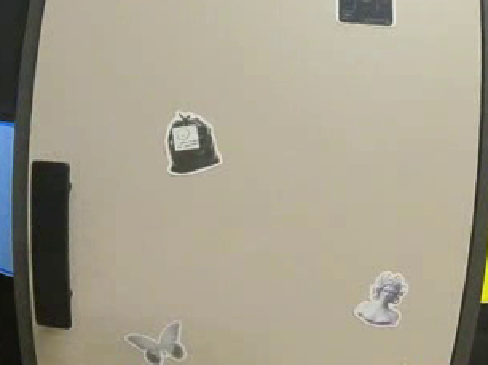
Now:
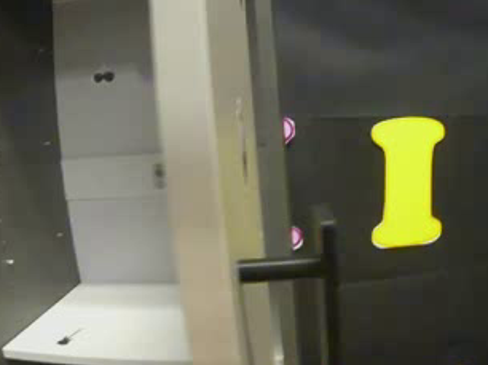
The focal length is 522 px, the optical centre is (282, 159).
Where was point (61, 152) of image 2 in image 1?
hidden
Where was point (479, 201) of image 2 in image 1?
out of view
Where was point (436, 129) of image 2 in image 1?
out of view
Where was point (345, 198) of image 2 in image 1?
hidden
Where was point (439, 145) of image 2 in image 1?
out of view
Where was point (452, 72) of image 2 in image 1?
out of view
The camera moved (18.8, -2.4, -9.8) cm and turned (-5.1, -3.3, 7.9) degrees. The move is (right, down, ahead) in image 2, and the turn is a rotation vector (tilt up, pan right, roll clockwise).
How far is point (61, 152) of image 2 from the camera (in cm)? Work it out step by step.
Match in image 1: hidden, so can't triangulate
Depth by eye ≈ 79.0 cm
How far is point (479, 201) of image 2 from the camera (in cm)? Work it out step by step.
Match in image 1: out of view, so can't triangulate
Depth by eye ≈ 103.2 cm
